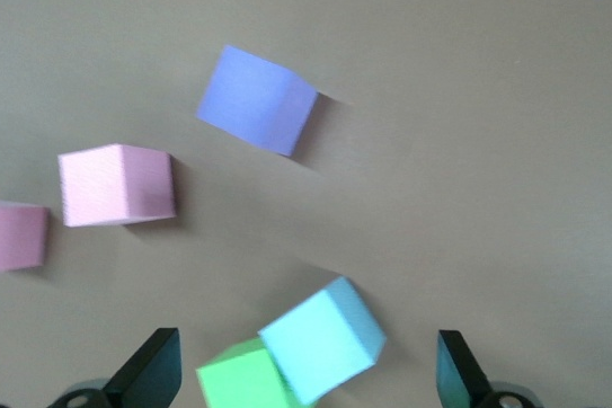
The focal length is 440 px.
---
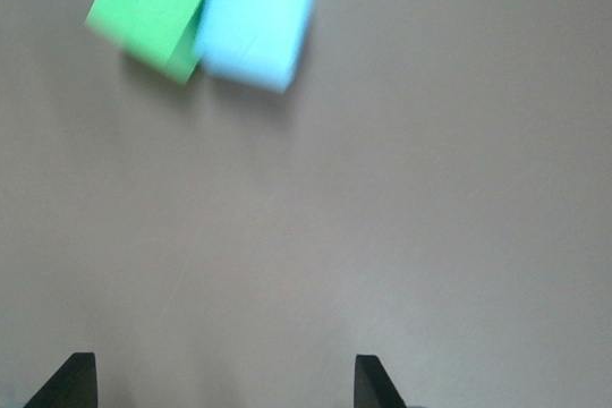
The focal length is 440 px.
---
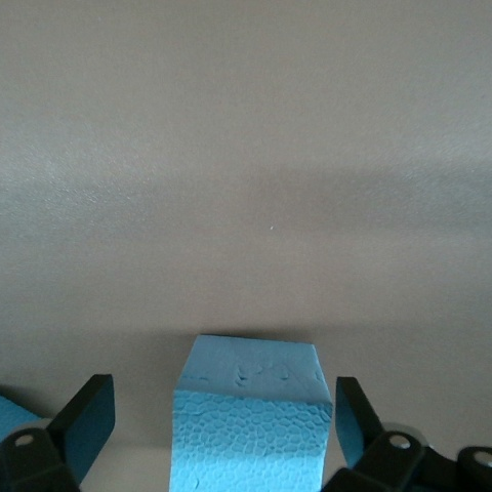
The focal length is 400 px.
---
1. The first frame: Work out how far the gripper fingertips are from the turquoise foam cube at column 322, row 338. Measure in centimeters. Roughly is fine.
14 cm
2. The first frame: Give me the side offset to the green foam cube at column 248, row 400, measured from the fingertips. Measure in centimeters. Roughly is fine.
5 cm to the left
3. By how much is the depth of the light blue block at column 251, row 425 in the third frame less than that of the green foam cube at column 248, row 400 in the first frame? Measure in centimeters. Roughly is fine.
17 cm
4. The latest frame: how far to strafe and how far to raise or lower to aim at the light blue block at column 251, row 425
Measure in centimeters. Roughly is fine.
1 cm to the right, 0 cm down
